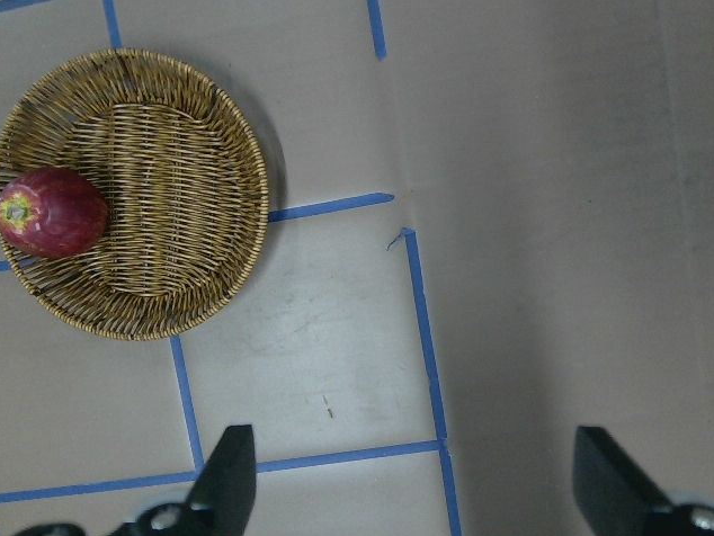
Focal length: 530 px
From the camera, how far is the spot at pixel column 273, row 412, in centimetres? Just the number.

51.3

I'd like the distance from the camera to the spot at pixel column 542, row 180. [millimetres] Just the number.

462

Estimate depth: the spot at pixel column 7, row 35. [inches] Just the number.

19.3

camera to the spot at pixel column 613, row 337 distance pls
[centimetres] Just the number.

47.5

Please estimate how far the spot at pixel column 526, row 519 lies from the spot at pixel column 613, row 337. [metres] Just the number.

0.195

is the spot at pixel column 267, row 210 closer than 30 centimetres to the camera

no

